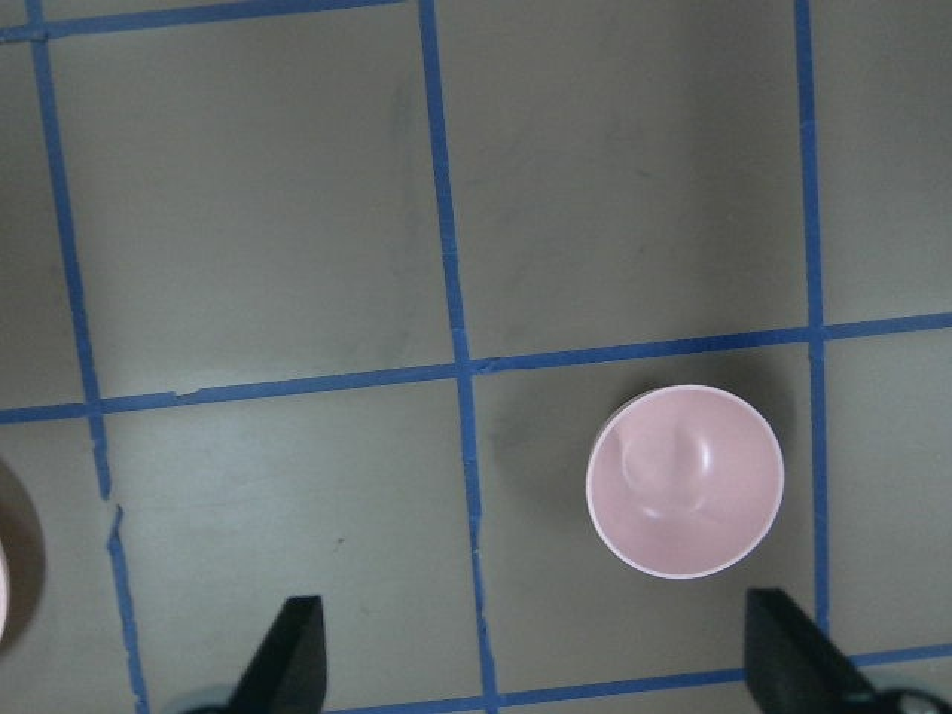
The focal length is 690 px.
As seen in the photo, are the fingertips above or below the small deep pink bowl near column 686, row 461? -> Below
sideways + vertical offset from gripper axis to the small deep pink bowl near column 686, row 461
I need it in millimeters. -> Right 126 millimeters / down 44 millimeters
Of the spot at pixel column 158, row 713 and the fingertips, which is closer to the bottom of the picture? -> The spot at pixel column 158, row 713
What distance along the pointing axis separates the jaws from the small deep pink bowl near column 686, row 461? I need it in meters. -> 0.306 meters
